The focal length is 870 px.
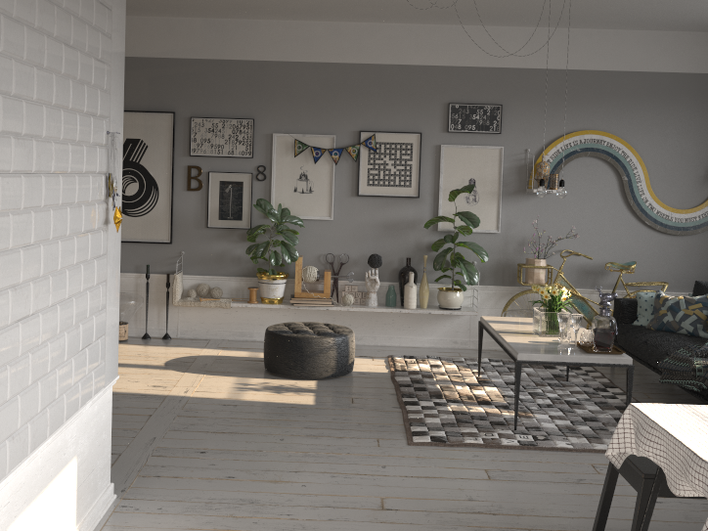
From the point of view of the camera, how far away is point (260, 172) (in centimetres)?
802

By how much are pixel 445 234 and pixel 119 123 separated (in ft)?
15.2

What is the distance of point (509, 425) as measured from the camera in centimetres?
563

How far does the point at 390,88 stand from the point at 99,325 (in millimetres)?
4862

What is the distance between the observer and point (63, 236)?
3.18 m

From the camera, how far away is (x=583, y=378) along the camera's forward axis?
7.04 m

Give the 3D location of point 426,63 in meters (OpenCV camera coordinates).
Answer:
(0.67, -1.87, 7.95)

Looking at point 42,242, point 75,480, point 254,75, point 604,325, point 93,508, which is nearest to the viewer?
point 42,242

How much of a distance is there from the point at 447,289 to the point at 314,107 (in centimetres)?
209

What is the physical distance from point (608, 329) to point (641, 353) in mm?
1443

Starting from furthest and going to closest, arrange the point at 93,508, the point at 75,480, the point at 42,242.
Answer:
1. the point at 93,508
2. the point at 75,480
3. the point at 42,242

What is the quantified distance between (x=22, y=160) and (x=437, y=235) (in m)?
5.69

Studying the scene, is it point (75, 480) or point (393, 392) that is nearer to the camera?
point (75, 480)

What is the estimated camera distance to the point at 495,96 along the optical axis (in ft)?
26.2

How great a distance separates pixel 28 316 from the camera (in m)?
2.88

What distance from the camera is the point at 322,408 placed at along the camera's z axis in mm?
5930

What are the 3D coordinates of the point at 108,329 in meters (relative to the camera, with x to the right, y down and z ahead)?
(-1.11, 0.29, 3.89)

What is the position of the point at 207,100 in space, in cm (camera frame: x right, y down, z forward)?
(-136, -154, 795)

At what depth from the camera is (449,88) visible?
26.2ft

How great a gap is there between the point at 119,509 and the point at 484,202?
4.94 m

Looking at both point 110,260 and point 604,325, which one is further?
point 604,325

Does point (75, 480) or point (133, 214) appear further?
point (133, 214)

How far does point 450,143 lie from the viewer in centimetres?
803
